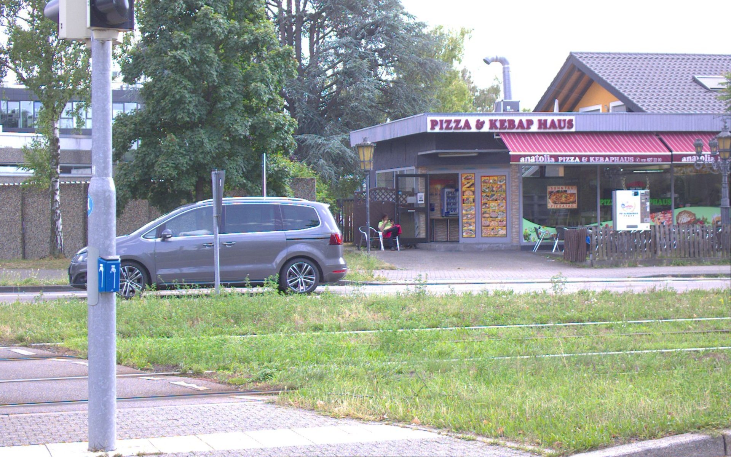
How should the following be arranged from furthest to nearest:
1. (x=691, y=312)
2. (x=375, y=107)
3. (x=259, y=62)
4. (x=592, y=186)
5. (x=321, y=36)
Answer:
(x=321, y=36) > (x=375, y=107) > (x=592, y=186) > (x=259, y=62) > (x=691, y=312)

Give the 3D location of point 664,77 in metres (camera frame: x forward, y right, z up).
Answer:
(47.85, 11.05, 5.31)

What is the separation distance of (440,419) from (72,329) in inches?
294

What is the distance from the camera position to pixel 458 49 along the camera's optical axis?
73.5 m

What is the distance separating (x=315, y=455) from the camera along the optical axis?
7.42m

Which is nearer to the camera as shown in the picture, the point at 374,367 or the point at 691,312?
the point at 374,367

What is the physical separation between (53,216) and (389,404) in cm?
3227

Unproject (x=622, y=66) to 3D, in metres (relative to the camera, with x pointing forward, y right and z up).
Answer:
(49.10, 9.75, 5.90)

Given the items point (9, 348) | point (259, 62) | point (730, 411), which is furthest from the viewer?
point (259, 62)

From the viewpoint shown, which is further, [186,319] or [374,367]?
[186,319]

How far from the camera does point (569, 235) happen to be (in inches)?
1507

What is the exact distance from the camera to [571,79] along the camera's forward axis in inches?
2025

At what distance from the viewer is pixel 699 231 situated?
111 feet

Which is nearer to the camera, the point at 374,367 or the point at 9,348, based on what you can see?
the point at 374,367

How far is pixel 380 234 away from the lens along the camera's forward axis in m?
33.9

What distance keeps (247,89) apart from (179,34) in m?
2.27

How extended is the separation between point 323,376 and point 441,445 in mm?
3061

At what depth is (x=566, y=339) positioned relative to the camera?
556 inches

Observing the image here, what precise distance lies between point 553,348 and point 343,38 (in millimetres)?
53843

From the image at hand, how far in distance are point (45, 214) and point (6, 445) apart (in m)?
32.8

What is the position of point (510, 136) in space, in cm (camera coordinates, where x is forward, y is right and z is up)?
(3705, 420, 248)

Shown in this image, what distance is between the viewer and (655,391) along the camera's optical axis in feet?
31.7

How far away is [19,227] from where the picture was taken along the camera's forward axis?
39962 millimetres
